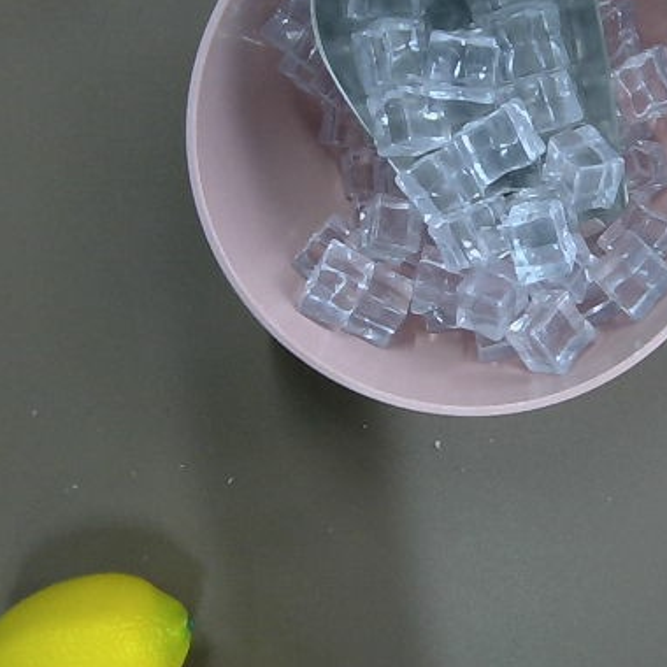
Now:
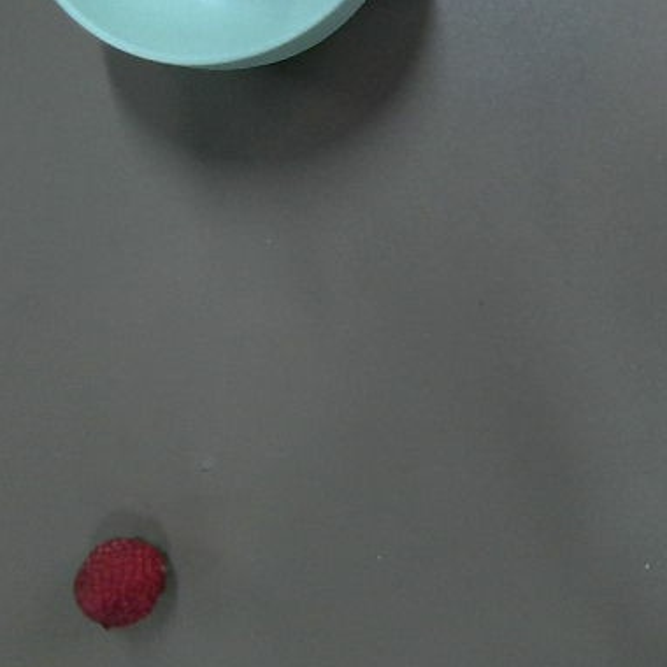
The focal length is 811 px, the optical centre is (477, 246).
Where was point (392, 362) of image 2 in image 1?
out of view
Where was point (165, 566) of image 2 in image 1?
out of view
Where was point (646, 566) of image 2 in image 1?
[34, 411]
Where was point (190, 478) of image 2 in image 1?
out of view
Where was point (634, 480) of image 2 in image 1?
[36, 344]
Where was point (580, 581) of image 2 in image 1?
out of view
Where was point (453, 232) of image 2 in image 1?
out of view
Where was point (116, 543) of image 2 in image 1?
out of view
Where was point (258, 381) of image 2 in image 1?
out of view
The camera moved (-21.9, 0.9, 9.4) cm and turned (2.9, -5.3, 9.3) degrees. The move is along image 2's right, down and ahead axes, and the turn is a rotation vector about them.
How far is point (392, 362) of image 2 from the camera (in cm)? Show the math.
Same point in image 1: out of view, so can't triangulate
Depth by eye ≈ 31.2 cm
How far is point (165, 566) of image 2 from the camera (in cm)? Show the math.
Same point in image 1: out of view, so can't triangulate
Depth by eye ≈ 31.7 cm
